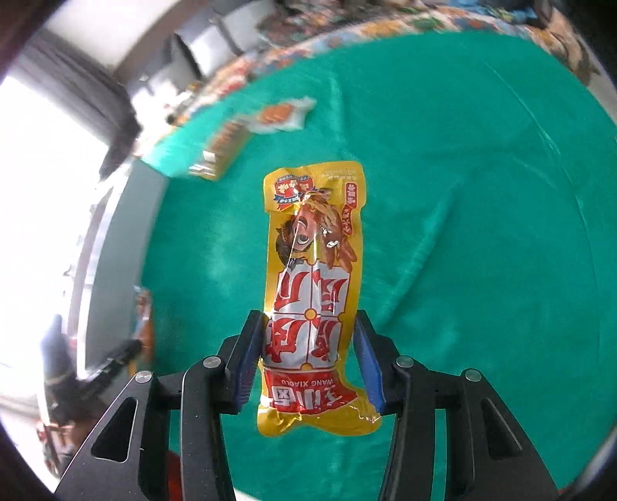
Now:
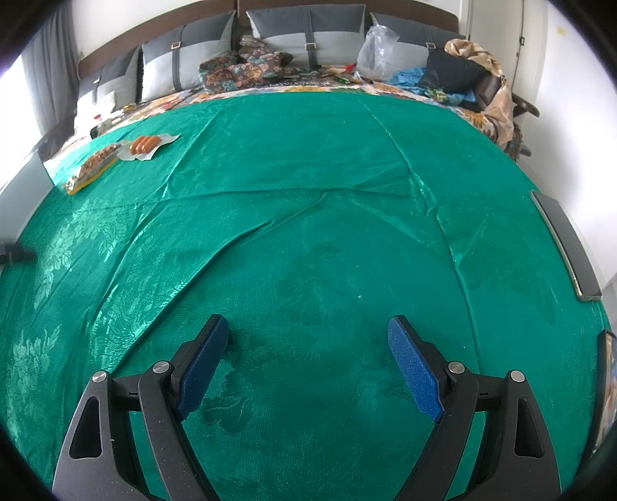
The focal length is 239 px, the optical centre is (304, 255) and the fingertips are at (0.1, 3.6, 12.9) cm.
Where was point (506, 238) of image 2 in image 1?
[606, 184]
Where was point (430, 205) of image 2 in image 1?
[557, 157]
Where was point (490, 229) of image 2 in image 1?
[595, 175]
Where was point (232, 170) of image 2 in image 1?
[404, 131]
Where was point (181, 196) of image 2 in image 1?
[374, 161]
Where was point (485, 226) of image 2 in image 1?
[592, 173]
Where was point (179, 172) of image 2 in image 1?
[351, 137]
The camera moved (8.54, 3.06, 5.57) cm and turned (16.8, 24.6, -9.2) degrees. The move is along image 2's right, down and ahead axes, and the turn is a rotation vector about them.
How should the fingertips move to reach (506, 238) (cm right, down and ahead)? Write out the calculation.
In image 1: (606, 184)
Lens distortion: too large to triangulate
Depth by eye ≈ 15.4 cm
Right of the camera ≈ 17.8 cm
Down from the camera ≈ -1.6 cm
Offset = (right, down, depth) − fingertips = (17.8, -1.6, 15.4) − (0.1, 3.6, 12.9) = (17.7, -5.2, 2.5) cm
Is that point where the fingertips would close? no
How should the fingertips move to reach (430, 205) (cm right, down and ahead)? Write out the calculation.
In image 1: (557, 157)
Lens distortion: too large to triangulate
Depth by eye ≈ 17.6 cm
Right of the camera ≈ 10.5 cm
Down from the camera ≈ -4.2 cm
Offset = (right, down, depth) − fingertips = (10.5, -4.2, 17.6) − (0.1, 3.6, 12.9) = (10.4, -7.8, 4.7) cm
Is that point where the fingertips would close? no
